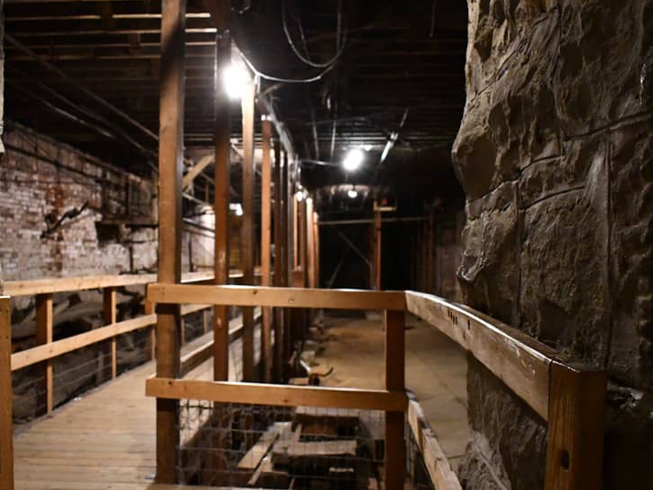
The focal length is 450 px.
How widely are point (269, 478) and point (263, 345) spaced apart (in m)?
2.65

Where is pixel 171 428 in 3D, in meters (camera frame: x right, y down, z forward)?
(-0.87, 1.03, 2.46)

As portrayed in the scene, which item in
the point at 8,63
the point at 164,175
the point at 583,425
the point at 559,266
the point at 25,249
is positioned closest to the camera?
the point at 583,425

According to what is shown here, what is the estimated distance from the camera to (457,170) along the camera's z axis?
1.83 m

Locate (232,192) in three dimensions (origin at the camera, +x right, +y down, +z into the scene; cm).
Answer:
(-306, -169, 1452)

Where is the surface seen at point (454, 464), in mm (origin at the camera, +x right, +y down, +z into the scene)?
(662, 1149, 2415)

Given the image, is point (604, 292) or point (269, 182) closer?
point (604, 292)

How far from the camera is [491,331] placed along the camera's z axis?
1.16m

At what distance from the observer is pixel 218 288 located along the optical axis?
2.42 m

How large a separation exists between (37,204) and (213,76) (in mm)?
3989

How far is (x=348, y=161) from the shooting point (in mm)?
9912

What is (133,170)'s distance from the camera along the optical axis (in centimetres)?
1063

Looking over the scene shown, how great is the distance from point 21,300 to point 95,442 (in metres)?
4.76

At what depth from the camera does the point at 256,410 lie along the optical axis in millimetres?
5192

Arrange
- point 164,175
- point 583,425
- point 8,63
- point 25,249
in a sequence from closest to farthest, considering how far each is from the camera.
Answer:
point 583,425 < point 164,175 < point 8,63 < point 25,249

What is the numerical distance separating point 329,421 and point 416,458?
1.83 m

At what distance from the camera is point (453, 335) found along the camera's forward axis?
5.07 ft

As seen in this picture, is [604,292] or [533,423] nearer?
[604,292]

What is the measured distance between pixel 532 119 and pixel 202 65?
16.3ft

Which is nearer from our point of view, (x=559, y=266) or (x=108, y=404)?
(x=559, y=266)

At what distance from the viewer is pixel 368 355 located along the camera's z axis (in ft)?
26.2

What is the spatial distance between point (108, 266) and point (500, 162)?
31.6 ft

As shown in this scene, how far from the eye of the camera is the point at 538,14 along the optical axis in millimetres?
1240
